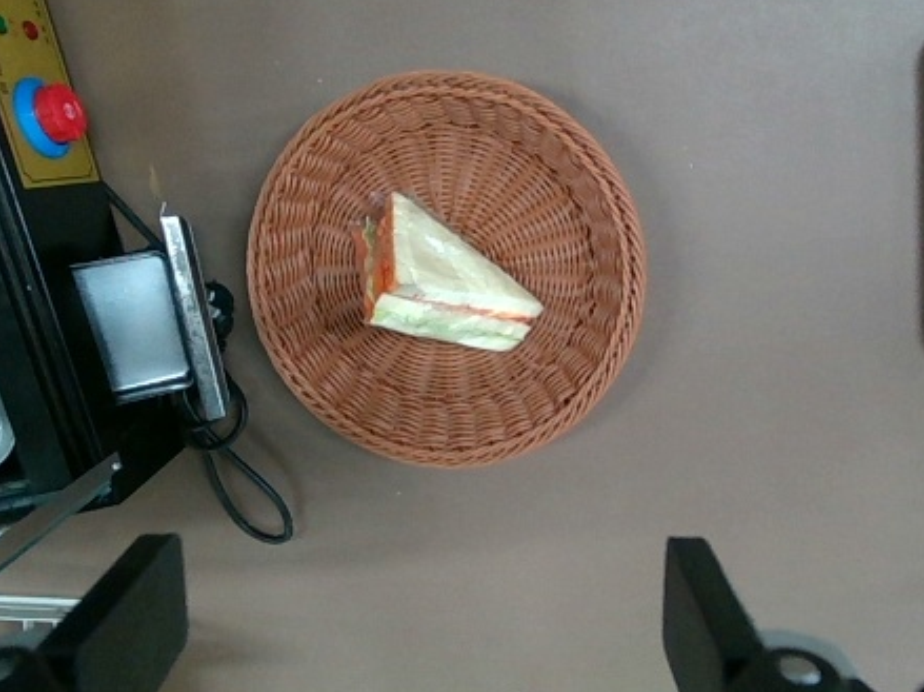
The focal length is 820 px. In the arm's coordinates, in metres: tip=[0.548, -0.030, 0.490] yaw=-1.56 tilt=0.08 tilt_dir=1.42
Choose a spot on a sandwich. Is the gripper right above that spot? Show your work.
Sandwich: pixel (432, 287)
Where the gripper would land: (521, 260)
Gap right in the image ≈ -0.054 m
Gap up in the image ≈ -0.004 m
Image right, in the arm's axes = (cos(yaw), sin(yaw)) = (cos(-1.56), sin(-1.56)) = (0.011, -1.000)
Image up, in the arm's axes = (-sin(yaw), cos(yaw)) = (1.000, 0.011)
Move = gap right · image right + gap up · image up = -0.054 · (0.011, -1.000) + (-0.004) · (1.000, 0.011) = (-0.005, 0.054) m
Target = tip + move = (0.548, -0.030) + (-0.005, 0.054) = (0.543, 0.024) m
Distance to move = √((-0.005)² + 0.054²) = 0.054 m
Lined up (within 0.02 m)? 0.054 ≥ 0.02, so no
